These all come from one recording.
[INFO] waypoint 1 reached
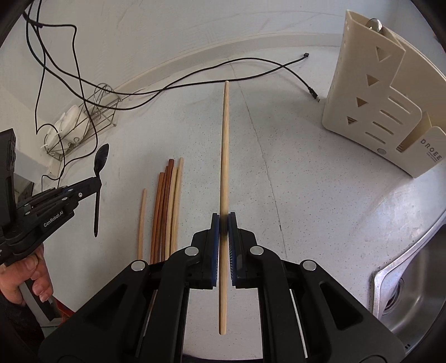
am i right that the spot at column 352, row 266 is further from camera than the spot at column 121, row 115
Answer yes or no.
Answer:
No
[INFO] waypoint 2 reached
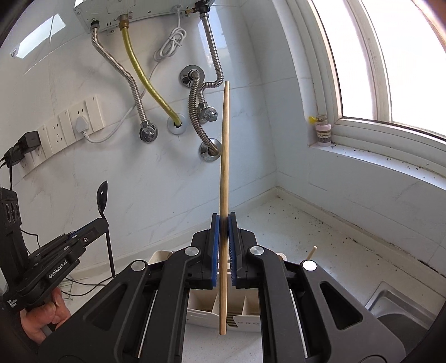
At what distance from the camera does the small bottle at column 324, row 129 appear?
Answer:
36.8 centimeters
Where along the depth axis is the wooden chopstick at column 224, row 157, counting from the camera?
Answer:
13.2 centimeters
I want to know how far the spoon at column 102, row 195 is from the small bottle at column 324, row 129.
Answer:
47.0 centimeters
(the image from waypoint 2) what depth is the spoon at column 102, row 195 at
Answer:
17.0 centimeters
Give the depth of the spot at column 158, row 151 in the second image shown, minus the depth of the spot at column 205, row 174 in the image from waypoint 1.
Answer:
17.5 centimeters
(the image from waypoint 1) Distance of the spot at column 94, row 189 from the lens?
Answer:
17.3 centimeters
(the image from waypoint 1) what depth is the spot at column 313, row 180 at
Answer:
19.8 centimeters
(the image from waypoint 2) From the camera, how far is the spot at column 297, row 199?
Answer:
52.1 centimeters
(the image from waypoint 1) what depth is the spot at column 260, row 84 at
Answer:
27.3 centimeters
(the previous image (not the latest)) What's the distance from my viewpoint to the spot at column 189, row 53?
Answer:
31.3 centimeters
